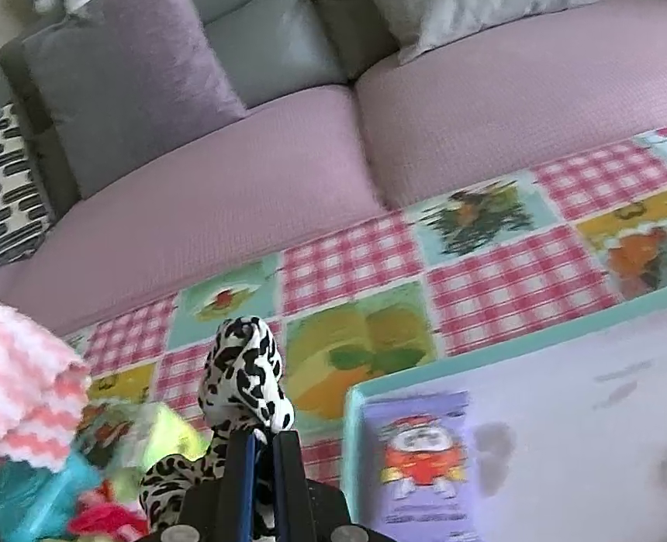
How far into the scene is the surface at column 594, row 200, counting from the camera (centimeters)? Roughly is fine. 34 cm
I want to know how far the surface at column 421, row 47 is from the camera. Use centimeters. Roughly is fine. 75 cm
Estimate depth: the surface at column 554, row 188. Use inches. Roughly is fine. 15 in
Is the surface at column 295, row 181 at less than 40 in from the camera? yes
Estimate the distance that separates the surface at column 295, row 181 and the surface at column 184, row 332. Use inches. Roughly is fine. 10 in
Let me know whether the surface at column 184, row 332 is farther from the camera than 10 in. yes
